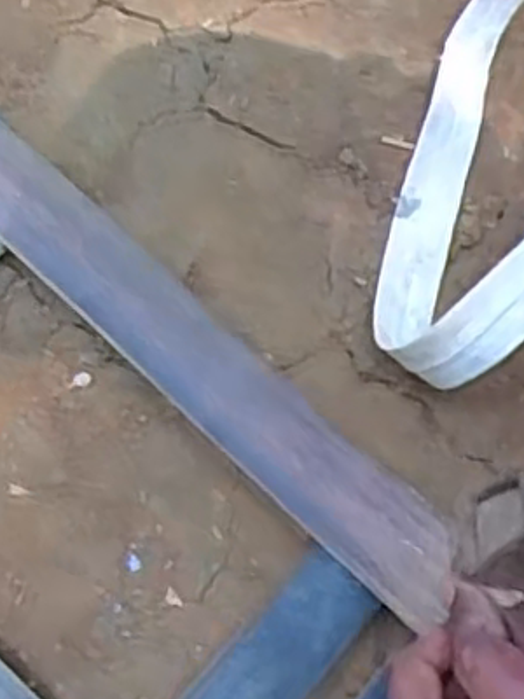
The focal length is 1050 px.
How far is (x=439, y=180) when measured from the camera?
49.5 centimetres

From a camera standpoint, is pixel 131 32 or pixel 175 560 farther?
pixel 131 32

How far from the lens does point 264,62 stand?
1.650 ft

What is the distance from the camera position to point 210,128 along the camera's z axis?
492 mm

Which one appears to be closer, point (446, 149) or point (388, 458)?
point (388, 458)

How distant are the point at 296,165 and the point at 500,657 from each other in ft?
0.78

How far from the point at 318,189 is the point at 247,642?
20.7cm

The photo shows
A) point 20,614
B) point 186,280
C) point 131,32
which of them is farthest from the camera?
point 131,32

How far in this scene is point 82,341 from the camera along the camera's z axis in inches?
17.74

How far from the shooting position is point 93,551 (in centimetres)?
42.8

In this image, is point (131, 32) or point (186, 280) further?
point (131, 32)

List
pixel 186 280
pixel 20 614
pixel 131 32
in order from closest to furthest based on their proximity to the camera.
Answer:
pixel 20 614, pixel 186 280, pixel 131 32

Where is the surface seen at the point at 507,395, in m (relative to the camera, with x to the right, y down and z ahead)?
(0.107, 0.020, 0.471)

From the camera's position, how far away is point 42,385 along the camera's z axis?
446 millimetres

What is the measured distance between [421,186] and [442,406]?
4.13 inches

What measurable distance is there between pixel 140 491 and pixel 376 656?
0.379ft

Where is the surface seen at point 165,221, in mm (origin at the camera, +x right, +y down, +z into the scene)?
(-44, -58, 472)

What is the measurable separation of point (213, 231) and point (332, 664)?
19.3cm

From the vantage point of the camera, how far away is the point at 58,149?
0.48 meters

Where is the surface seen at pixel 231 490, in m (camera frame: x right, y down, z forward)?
(-0.013, 0.059, 0.438)

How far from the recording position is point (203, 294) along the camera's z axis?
460 mm

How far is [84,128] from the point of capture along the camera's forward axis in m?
0.48

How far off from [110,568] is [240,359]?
102mm
